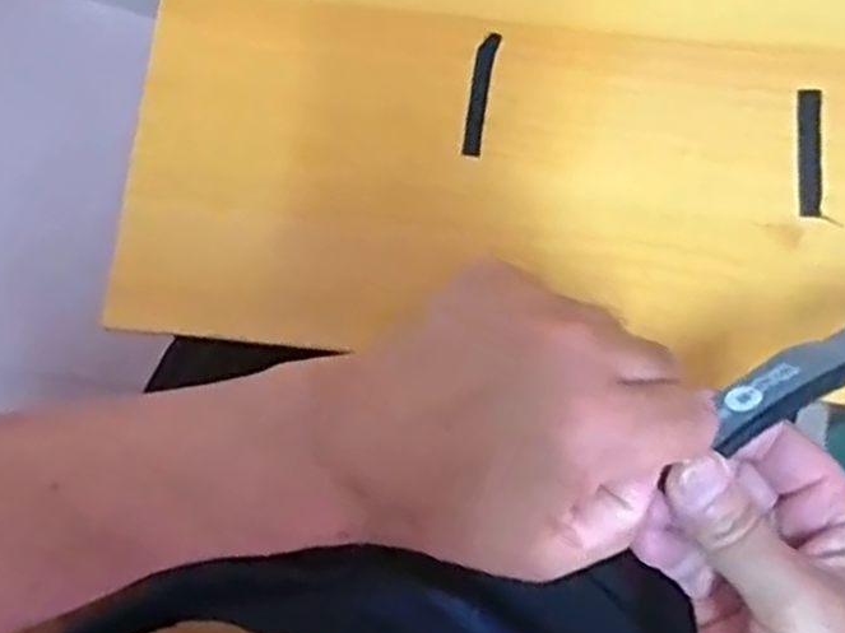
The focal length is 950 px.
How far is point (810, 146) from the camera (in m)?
0.438
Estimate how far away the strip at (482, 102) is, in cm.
44.8
